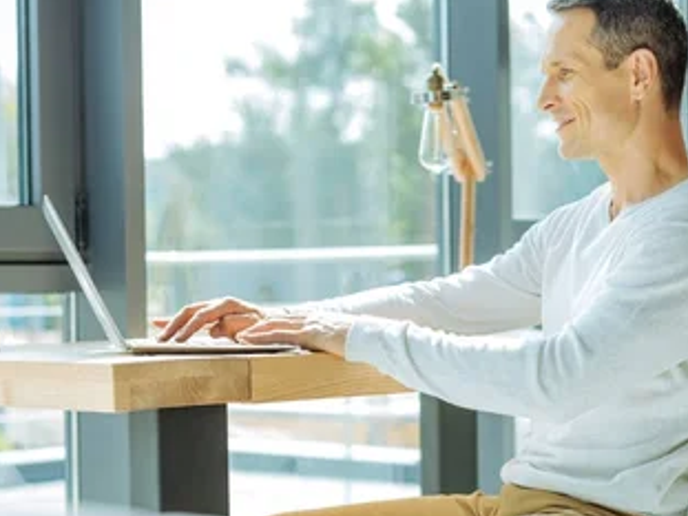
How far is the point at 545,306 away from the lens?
7.24 feet

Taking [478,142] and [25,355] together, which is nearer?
[25,355]

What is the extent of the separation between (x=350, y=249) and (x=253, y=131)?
1.21 ft

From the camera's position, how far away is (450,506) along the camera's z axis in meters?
2.10

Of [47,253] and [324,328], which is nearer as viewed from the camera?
[324,328]

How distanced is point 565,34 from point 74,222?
3.66 feet

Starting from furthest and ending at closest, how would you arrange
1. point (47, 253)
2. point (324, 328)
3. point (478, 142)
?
point (478, 142) → point (47, 253) → point (324, 328)

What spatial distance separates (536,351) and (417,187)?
180 centimetres

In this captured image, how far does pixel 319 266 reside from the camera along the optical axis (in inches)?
130

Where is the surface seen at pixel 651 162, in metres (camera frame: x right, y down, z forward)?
(0.40, -0.12, 2.03)

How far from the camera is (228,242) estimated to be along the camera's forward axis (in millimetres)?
3117

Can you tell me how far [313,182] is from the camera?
130 inches

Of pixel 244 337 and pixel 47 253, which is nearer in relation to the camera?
pixel 244 337

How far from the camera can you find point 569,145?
7.01ft

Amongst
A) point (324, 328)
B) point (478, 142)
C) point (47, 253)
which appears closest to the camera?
point (324, 328)

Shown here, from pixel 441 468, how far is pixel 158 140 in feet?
2.95

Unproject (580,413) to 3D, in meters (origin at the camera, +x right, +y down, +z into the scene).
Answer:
(0.27, 0.18, 1.77)

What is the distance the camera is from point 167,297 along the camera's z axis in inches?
117

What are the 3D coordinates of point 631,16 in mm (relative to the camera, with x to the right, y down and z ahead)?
(381, -319, 2072)

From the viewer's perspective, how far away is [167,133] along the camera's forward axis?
9.82 feet

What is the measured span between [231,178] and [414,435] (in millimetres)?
768

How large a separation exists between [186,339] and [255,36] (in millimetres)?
1314

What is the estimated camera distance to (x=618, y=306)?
5.76ft
